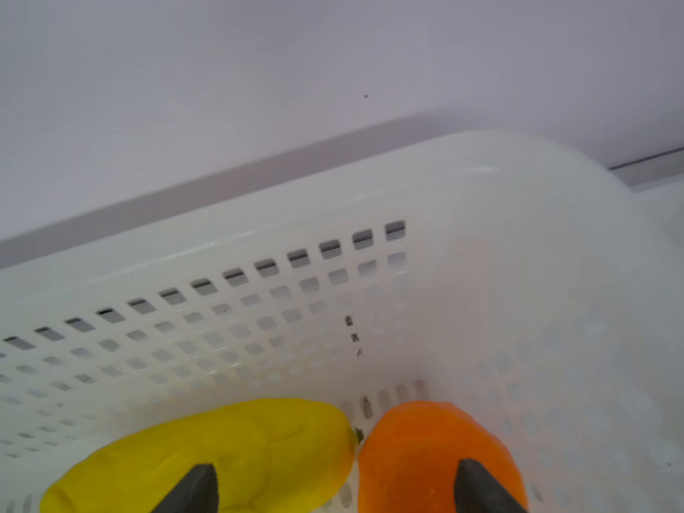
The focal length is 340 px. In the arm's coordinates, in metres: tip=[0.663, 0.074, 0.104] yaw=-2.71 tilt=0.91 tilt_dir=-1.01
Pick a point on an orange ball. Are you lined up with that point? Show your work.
Orange ball: at (423, 436)
Where the gripper would land if lowered vertically: (346, 470)
Gap right in the image ≈ 0.030 m
Gap up in the image ≈ 0.009 m
Image right, in the arm's axes = (cos(yaw), sin(yaw)) = (cos(-2.71), sin(-2.71)) = (-0.908, -0.418)
Image up, in the arm's axes = (-sin(yaw), cos(yaw)) = (0.418, -0.908)
Move = gap right × image right + gap up × image up = 0.030 × (-0.908, -0.418) + 0.009 × (0.418, -0.908) = (-0.023, -0.021) m
New position = tip + move = (0.663, 0.074) + (-0.023, -0.021) = (0.640, 0.053) m
Distance to move = √((-0.023)² + (-0.021)²) = 0.031 m
Lined up (within 0.02 m)? 0.031 ≥ 0.02, so no
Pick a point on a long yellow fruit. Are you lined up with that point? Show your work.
Long yellow fruit: at (278, 444)
Where the gripper would land if lowered vertically: (346, 470)
Gap right in the image ≈ -0.024 m
Gap up in the image ≈ 0.009 m
Image right, in the arm's axes = (cos(yaw), sin(yaw)) = (cos(-2.71), sin(-2.71)) = (-0.908, -0.418)
Image up, in the arm's axes = (-sin(yaw), cos(yaw)) = (0.418, -0.908)
Move = gap right × image right + gap up × image up = -0.024 × (-0.908, -0.418) + 0.009 × (0.418, -0.908) = (0.026, 0.002) m
New position = tip + move = (0.663, 0.074) + (0.026, 0.002) = (0.689, 0.076) m
Distance to move = √(0.026² + 0.002²) = 0.026 m
Lined up (within 0.02 m)? 0.026 ≥ 0.02, so no
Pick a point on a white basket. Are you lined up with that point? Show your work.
White basket: at (459, 269)
Where the gripper would land if lowered vertically: (346, 470)
Gap right in the image ≈ 0.046 m
Gap up in the image ≈ 0.059 m
Image right, in the arm's axes = (cos(yaw), sin(yaw)) = (cos(-2.71), sin(-2.71)) = (-0.908, -0.418)
Image up, in the arm's axes = (-sin(yaw), cos(yaw)) = (0.418, -0.908)
Move = gap right × image right + gap up × image up = 0.046 × (-0.908, -0.418) + 0.059 × (0.418, -0.908) = (-0.017, -0.073) m
New position = tip + move = (0.663, 0.074) + (-0.017, -0.073) = (0.646, 0.001) m
Distance to move = √((-0.017)² + (-0.073)²) = 0.075 m
Lined up (within 0.02 m)? 0.075 ≥ 0.02, so no
